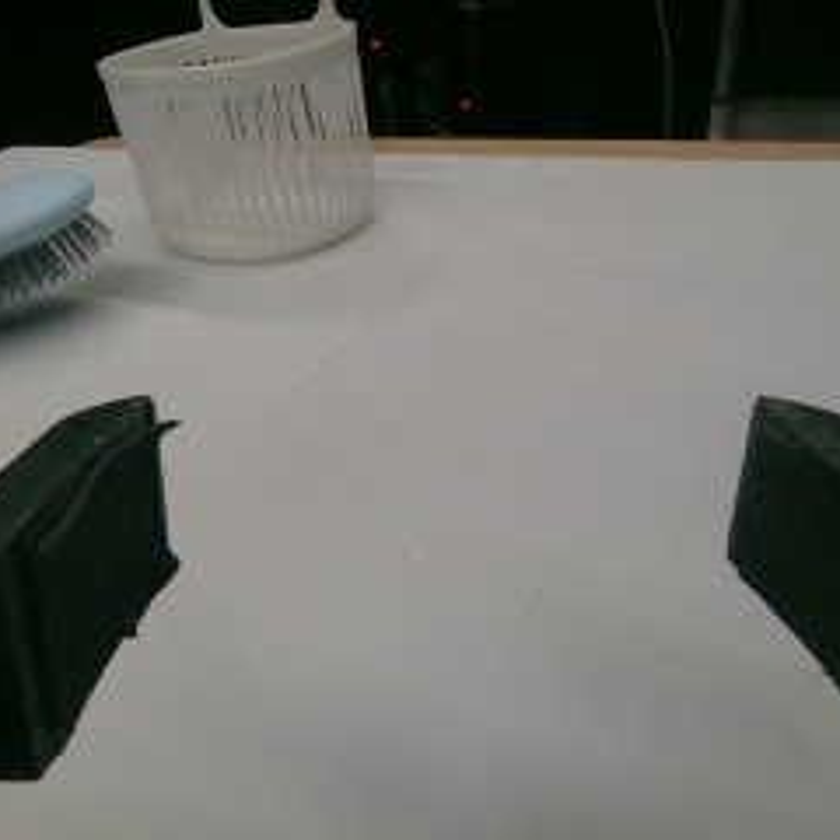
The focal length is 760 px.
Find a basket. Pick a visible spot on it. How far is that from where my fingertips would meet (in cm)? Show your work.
Where the fingertips would meet: pixel (447, 463), depth: about 11.2 cm
Basket: pixel (236, 99), depth: about 32.7 cm
Forward = object depth - fingertip depth = 32.7 - 11.2 = 21.5 cm
Right of the fingertips: about -7.4 cm
Down from the fingertips: about -14.4 cm
Total distance = sqrt(forward^2 + right^2 + down^2) = sqrt(21.5^2 + (-7.4)^2 + (-14.4)^2) = 26.9 cm
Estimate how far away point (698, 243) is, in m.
0.328
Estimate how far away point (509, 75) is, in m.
1.740
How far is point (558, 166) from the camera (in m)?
0.440
